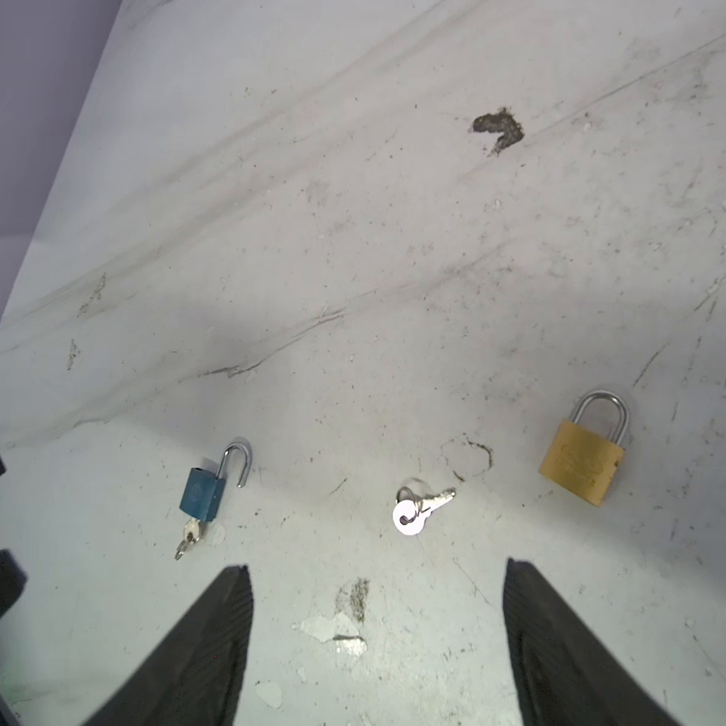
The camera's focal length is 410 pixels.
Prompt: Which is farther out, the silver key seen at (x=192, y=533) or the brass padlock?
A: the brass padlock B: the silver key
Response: B

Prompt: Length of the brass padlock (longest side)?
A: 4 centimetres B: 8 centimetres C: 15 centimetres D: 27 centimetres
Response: A

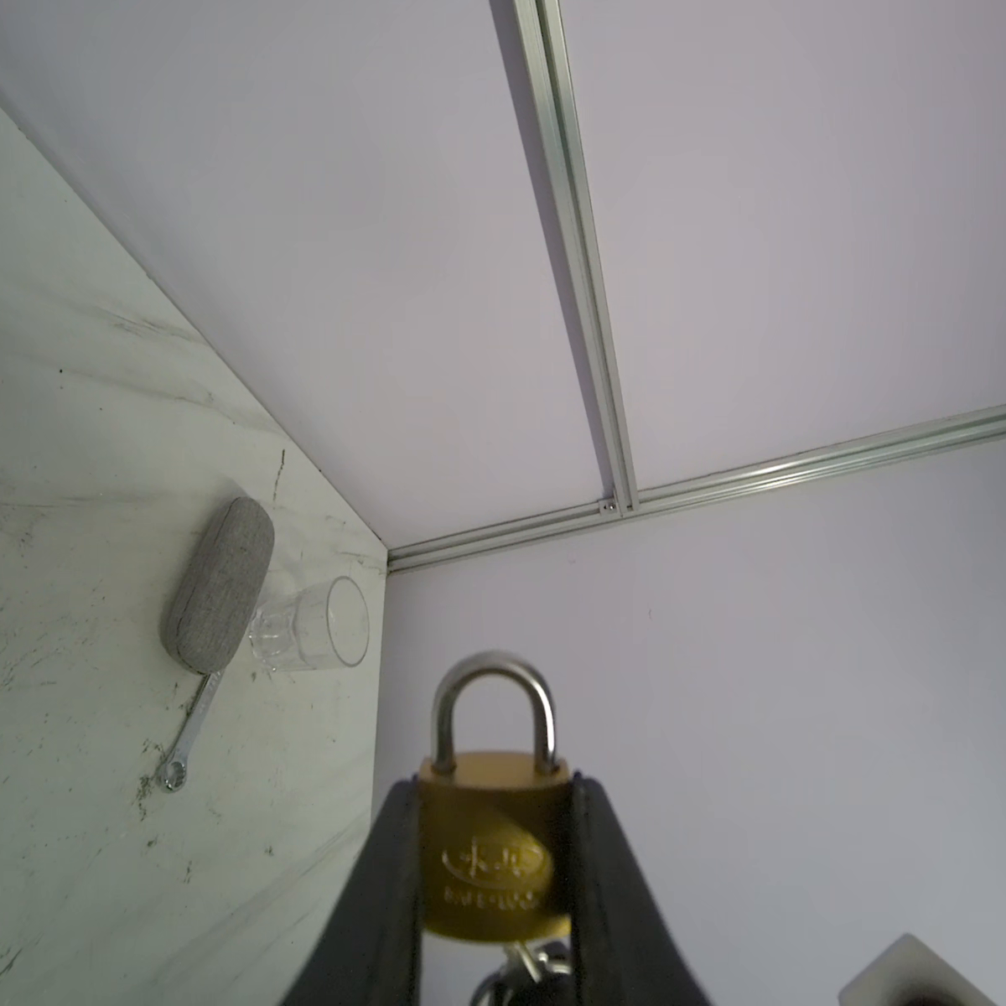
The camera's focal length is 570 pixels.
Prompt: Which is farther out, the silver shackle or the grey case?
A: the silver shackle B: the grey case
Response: B

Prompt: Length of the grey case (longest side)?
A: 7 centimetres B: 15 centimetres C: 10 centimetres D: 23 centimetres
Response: B

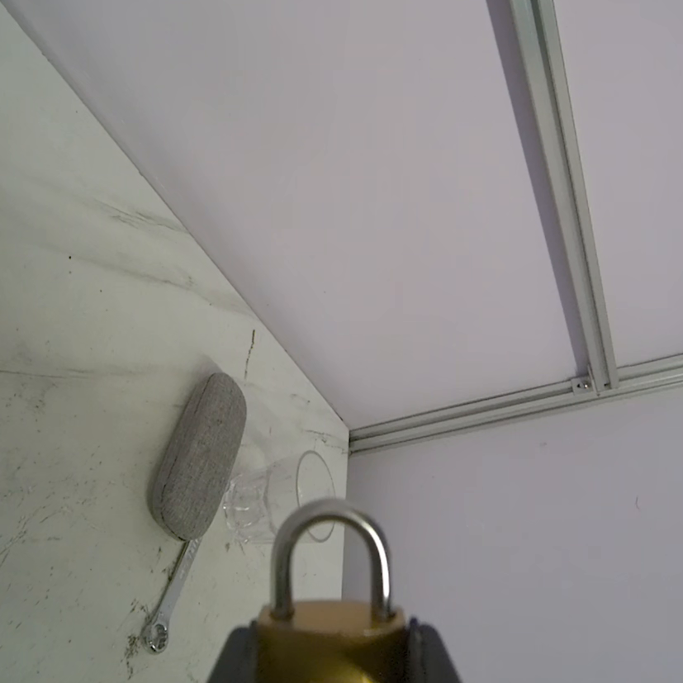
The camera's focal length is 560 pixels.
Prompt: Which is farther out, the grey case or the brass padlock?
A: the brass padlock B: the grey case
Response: B

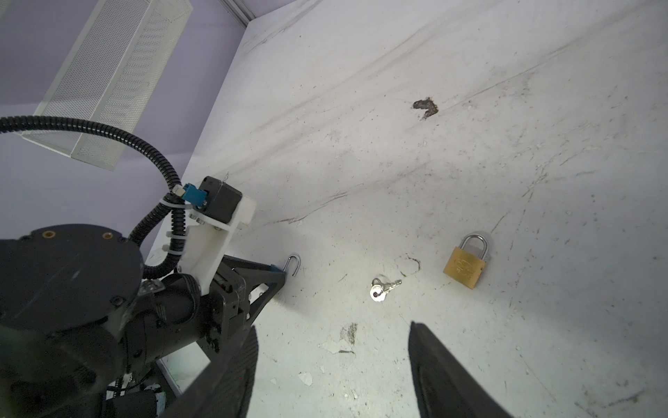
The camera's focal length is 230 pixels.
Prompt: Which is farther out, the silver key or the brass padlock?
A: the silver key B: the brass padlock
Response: A

